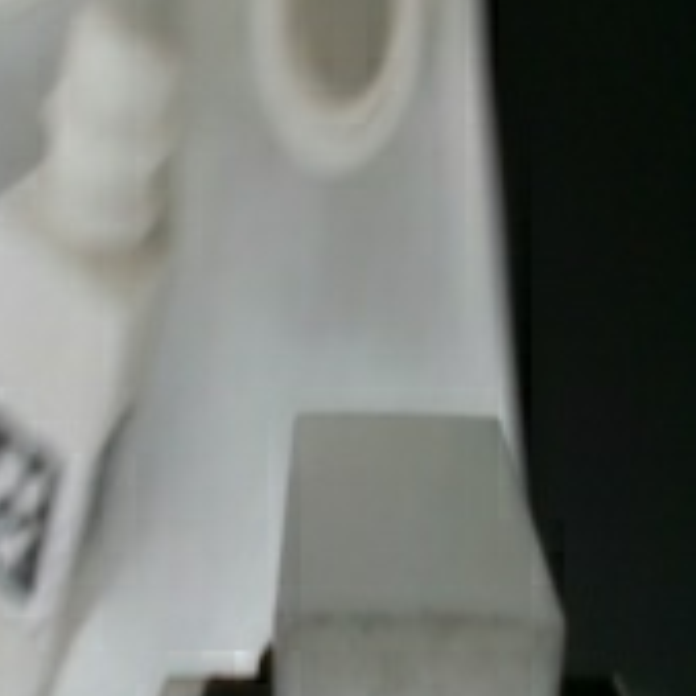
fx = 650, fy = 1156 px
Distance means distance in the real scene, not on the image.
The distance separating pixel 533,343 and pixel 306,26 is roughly seven centimetres.
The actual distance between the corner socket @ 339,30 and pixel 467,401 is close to six centimetres.
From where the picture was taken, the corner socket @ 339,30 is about sixteen centimetres away.
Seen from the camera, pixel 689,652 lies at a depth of eighteen centimetres.
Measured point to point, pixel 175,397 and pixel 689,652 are fifteen centimetres apart.
